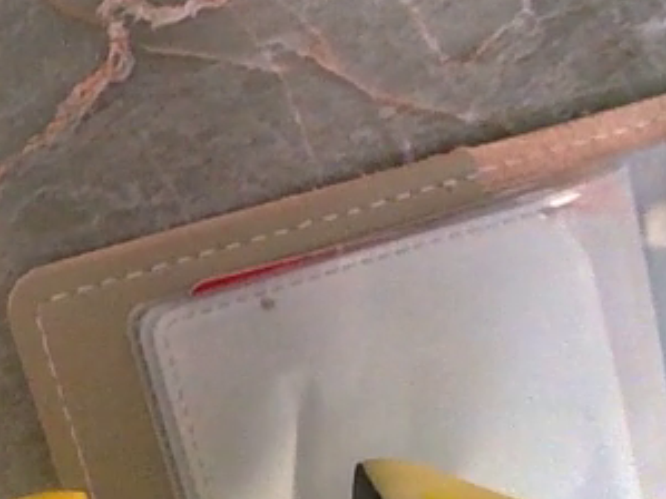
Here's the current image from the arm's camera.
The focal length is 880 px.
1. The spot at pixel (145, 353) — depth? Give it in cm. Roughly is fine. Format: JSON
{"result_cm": 11}
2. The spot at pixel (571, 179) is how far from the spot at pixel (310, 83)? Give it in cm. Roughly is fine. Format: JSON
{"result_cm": 4}
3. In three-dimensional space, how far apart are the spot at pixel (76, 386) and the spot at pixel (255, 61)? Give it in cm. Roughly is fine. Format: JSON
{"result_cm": 5}
